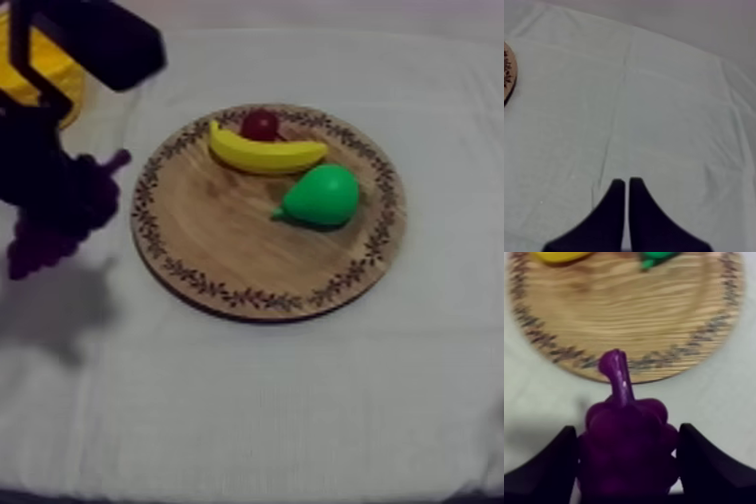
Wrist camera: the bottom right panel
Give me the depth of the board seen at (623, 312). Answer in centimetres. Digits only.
31.8

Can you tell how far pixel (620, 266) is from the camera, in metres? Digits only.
0.321

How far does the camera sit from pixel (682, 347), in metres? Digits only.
0.309

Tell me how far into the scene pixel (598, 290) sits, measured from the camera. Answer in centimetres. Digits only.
31.9

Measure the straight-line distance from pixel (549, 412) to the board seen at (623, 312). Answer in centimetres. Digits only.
15.6

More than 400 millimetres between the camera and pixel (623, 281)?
nope

